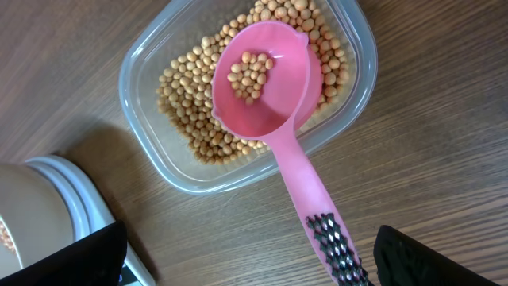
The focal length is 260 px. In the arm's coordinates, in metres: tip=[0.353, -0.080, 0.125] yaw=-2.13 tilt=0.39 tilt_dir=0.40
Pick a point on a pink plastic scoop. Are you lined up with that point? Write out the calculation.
Pink plastic scoop: pixel (265, 121)
Spot straight below the gripper: (281, 186)
Gap right in the image ≈ -0.021 m
Gap up in the image ≈ 0.030 m
Image right, in the arm's axes = (cos(yaw), sin(yaw)) = (cos(-2.13), sin(-2.13)) = (-0.531, -0.848)
Image up, in the arm's axes = (-sin(yaw), cos(yaw)) = (0.848, -0.531)
Move = gap right × image right + gap up × image up = -0.021 × (-0.531, -0.848) + 0.030 × (0.848, -0.531) = (0.037, 0.002) m
New position = tip + move = (0.353, -0.080) + (0.037, 0.002) = (0.390, -0.078) m
Distance to move = √(0.037² + 0.002²) = 0.037 m
Lined up (within 0.02 m)? 0.037 ≥ 0.02, so no
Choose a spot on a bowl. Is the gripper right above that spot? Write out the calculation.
Bowl: pixel (191, 19)
Spot straight below the gripper: (281, 186)
Gap right in the image ≈ -0.067 m
Gap up in the image ≈ 0.097 m
Image right, in the arm's axes = (cos(yaw), sin(yaw)) = (cos(-2.13), sin(-2.13)) = (-0.531, -0.848)
Image up, in the arm's axes = (-sin(yaw), cos(yaw)) = (0.848, -0.531)
Move = gap right × image right + gap up × image up = -0.067 × (-0.531, -0.848) + 0.097 × (0.848, -0.531) = (0.118, 0.005) m
New position = tip + move = (0.353, -0.080) + (0.118, 0.005) = (0.471, -0.075) m
Distance to move = √(0.118² + 0.005²) = 0.118 m
Lined up (within 0.02 m)? 0.118 ≥ 0.02, so no
